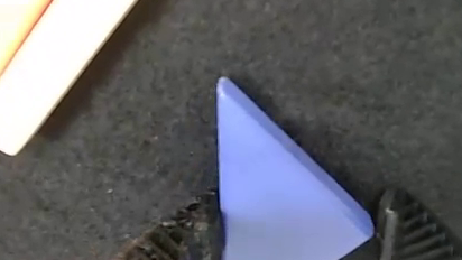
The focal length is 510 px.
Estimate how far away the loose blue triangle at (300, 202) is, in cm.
11.4
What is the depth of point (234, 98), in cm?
10.0
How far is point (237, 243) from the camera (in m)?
0.116
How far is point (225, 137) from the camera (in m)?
0.104
